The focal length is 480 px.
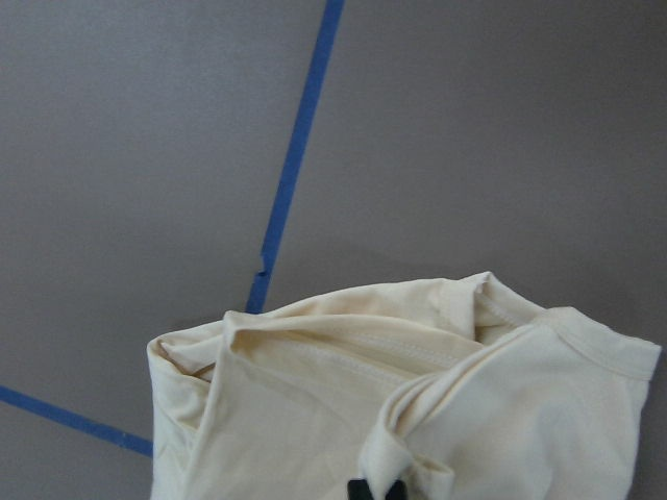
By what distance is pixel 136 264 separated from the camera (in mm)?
298

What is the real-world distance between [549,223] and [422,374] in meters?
0.106

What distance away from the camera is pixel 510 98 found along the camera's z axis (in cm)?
25.9

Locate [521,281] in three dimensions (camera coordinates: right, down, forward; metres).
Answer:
(0.101, 0.018, 0.262)

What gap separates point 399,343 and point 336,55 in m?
0.164

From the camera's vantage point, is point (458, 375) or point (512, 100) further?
point (512, 100)

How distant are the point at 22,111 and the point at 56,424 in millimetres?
203

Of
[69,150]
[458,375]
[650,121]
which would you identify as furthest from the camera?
[69,150]

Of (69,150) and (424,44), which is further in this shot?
(69,150)

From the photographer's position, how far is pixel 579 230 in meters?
0.256

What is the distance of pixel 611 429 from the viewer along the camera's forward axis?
231 mm

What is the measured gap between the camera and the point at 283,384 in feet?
0.857

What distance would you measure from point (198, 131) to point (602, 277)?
242mm

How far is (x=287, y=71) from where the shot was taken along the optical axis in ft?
0.915

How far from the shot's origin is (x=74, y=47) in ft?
0.985

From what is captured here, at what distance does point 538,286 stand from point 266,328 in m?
0.148

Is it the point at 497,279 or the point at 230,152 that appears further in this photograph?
the point at 230,152

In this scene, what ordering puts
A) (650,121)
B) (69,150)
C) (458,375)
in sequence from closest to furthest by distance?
(458,375) → (650,121) → (69,150)

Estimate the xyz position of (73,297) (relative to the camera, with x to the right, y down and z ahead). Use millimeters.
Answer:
(-167, 31, 307)

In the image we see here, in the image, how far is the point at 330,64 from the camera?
0.901 feet

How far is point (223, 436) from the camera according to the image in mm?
264

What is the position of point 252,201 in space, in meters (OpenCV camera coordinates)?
(-0.049, -0.028, 0.285)

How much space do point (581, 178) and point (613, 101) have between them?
0.042 metres
